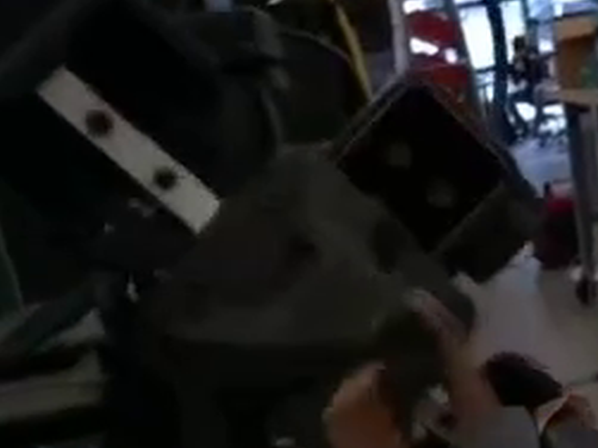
**Question:** Nearer to camera: pixel [580, 384], or pixel [506, 320]? Answer in JSON.
**Answer:** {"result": "pixel [580, 384]"}

**Question:** Answer this for the image: pixel [22, 8] closer to the camera than pixel [213, 79]? Answer in JSON.
**Answer:** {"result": false}

**Question:** Assess if pixel [549, 287] is at a larger distance from the camera than pixel [129, 258]. Answer in JSON.
**Answer:** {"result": true}

